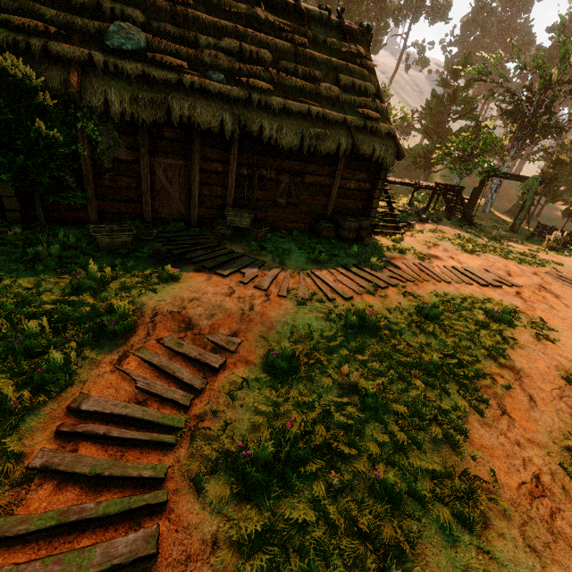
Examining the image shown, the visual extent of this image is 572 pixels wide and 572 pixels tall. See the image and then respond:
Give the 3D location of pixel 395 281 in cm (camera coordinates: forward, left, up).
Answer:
(821, -314, 12)

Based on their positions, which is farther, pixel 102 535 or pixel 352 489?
pixel 352 489

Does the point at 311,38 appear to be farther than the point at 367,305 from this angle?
Yes

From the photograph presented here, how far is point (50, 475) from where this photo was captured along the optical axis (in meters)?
3.17

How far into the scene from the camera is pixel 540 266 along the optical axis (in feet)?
40.2

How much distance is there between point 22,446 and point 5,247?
5.08 metres

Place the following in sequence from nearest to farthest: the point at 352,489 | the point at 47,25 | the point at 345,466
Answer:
the point at 352,489, the point at 345,466, the point at 47,25

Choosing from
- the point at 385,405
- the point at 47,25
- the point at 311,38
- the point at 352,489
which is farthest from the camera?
the point at 311,38

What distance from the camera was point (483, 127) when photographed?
25.0 m

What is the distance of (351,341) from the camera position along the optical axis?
5.68m

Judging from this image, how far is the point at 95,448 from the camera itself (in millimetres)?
3492

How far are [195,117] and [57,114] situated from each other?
10.3 ft

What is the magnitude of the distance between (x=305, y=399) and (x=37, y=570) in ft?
10.6

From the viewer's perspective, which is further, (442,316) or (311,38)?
(311,38)

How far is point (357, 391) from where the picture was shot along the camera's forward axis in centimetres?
476

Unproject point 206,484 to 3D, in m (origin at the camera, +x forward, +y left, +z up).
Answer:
(3.29, 0.92, -2.29)

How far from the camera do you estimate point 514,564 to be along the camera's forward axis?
3.10 meters

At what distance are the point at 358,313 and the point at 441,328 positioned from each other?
1.90 metres

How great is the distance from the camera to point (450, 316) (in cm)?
697

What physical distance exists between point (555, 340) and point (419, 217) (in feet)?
33.1

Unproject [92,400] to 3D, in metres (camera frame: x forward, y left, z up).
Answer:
(3.92, 2.65, -1.58)

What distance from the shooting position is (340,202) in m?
11.4

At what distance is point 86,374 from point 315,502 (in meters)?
3.68
